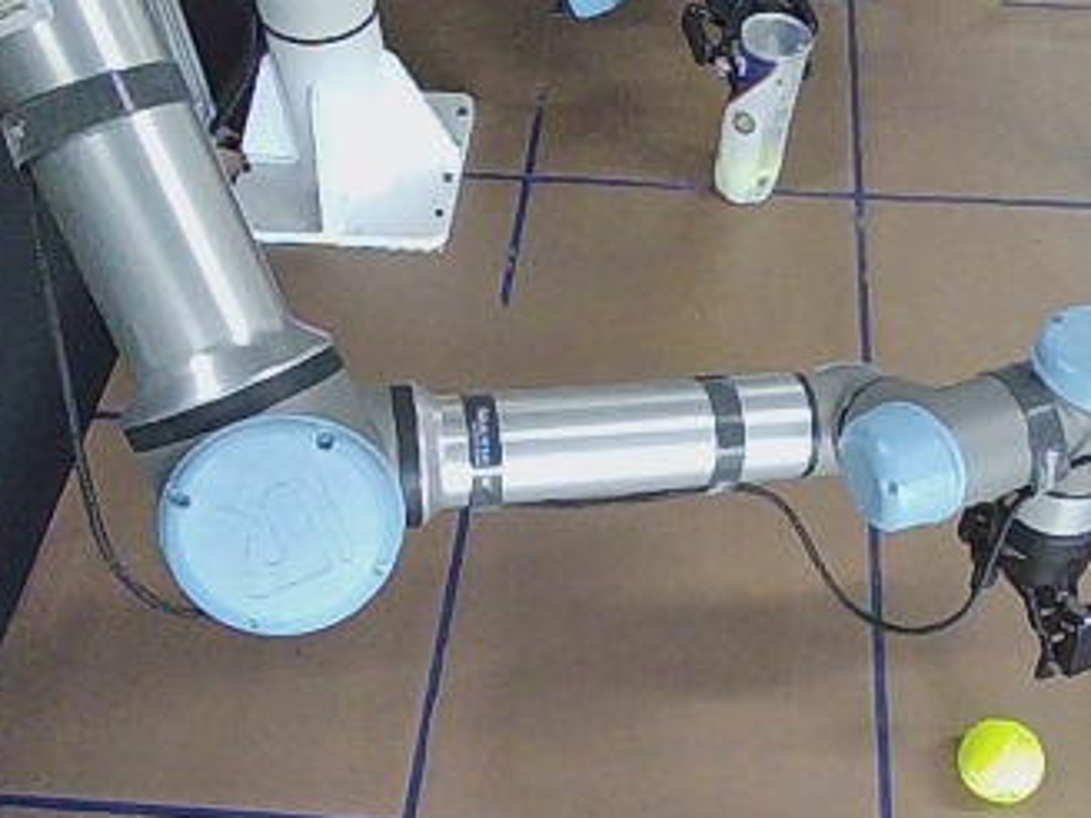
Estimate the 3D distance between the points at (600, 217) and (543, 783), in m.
0.697
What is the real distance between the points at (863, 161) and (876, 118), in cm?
8.9
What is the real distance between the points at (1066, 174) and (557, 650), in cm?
88.1
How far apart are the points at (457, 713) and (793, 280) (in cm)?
62.7
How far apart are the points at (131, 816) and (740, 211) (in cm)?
91.1
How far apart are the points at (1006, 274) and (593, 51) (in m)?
0.628
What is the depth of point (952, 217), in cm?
144.9
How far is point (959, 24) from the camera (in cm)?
167.1
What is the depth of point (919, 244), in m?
1.426
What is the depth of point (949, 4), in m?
1.698
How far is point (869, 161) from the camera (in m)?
1.504
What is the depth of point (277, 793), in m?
1.040
